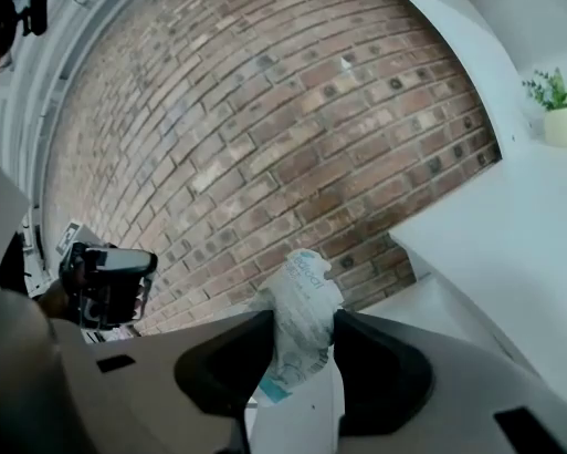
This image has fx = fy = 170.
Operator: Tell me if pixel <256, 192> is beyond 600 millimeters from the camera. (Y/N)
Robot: N
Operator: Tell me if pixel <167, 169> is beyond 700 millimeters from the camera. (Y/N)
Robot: N
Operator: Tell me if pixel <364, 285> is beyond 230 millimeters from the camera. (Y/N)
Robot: Y
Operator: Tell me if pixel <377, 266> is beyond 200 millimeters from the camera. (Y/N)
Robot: Y
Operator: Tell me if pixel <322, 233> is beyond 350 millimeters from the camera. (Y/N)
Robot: Y
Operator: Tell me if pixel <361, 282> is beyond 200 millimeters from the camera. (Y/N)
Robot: Y
